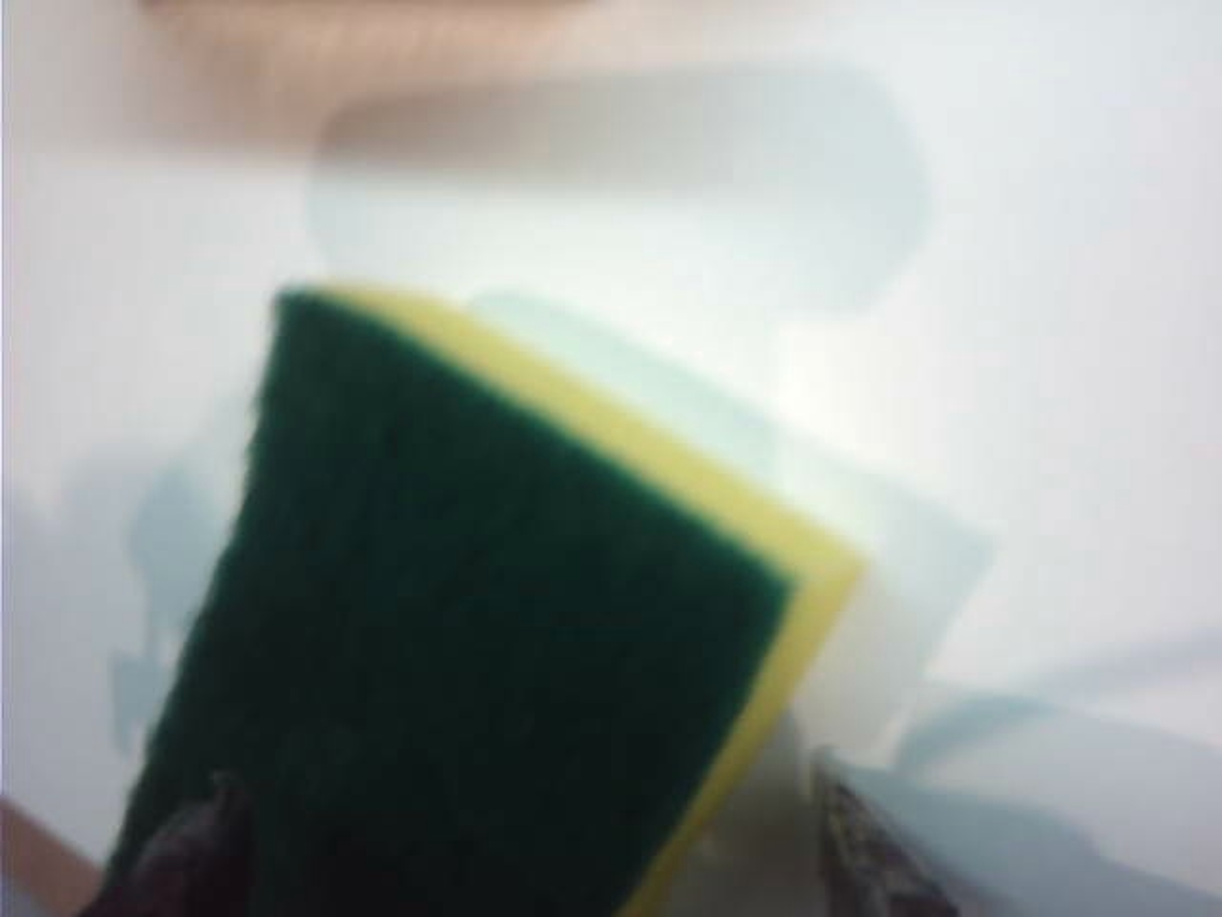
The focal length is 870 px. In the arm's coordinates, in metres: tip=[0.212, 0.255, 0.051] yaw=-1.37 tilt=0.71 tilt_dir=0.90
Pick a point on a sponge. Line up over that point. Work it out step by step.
Sponge: pixel (503, 635)
Spot straight below the gripper: (540, 793)
Gap right in the image ≈ -0.004 m
Gap up in the image ≈ 0.017 m
Image right, in the arm's axes = (cos(yaw), sin(yaw)) = (cos(-1.37), sin(-1.37)) = (0.199, -0.980)
Image up, in the arm's axes = (-sin(yaw), cos(yaw)) = (0.980, 0.199)
Move = gap right × image right + gap up × image up = -0.004 × (0.199, -0.980) + 0.017 × (0.980, 0.199) = (0.016, 0.007) m
Target = tip + move = (0.212, 0.255) + (0.016, 0.007) = (0.228, 0.262) m
Length of the move = √(0.016² + 0.007²) = 0.017 m
Already lined up (within 0.02 m)? 0.017 < 0.02, so yes
